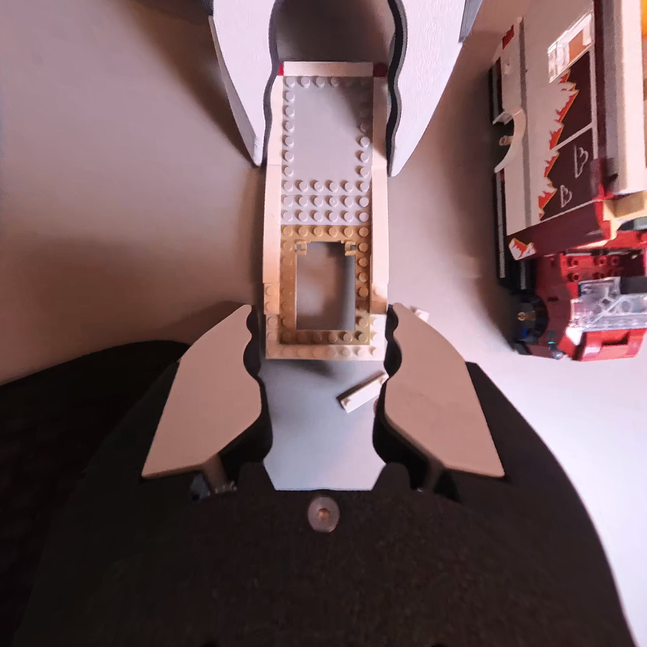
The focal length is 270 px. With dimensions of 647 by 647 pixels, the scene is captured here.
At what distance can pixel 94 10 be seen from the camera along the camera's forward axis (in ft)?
0.467

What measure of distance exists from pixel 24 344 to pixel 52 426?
1.98 inches

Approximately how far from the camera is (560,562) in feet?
0.154

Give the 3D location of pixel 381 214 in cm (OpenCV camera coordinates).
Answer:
(3.1, -5.9, 14.6)

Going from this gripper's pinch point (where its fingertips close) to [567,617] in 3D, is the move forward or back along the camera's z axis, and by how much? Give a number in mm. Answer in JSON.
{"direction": "back", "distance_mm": 106}

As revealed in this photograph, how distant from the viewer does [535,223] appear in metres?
0.142

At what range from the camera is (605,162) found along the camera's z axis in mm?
110

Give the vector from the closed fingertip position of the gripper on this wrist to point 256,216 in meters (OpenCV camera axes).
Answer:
(-0.038, -0.052, 0.010)

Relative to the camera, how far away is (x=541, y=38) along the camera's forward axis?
0.133m

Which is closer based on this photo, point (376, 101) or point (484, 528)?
point (484, 528)

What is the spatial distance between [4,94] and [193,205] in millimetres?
105

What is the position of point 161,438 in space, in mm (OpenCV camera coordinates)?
(-40, 28, 67)

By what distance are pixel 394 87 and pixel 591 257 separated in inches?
5.31

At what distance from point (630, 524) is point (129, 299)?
0.346 meters

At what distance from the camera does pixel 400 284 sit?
164mm

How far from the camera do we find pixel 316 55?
0.156 meters

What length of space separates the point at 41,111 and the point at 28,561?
8.67 inches

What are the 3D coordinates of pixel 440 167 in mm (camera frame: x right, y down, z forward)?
(72, -95, 166)

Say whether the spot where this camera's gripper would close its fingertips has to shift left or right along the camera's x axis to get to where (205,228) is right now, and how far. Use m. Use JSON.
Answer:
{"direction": "left", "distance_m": 0.065}

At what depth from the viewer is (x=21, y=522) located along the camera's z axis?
0.124 meters

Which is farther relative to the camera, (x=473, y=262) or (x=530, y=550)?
(x=473, y=262)

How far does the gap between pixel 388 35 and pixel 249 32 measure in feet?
0.339

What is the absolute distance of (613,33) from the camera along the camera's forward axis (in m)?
0.105

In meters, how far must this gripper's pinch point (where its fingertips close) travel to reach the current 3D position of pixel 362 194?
0.066

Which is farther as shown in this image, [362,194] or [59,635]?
[362,194]
